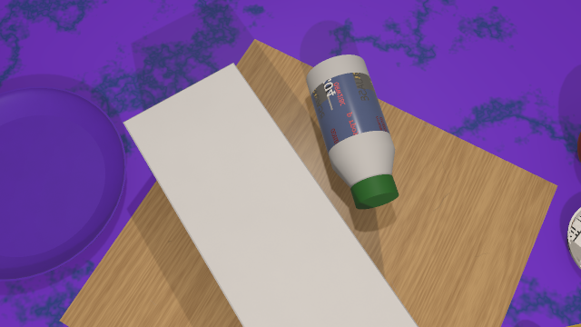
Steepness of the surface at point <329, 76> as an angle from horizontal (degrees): 27
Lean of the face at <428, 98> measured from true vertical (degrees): 90
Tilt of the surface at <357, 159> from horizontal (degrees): 35
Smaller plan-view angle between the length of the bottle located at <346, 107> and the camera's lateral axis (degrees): 76
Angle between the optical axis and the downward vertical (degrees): 21
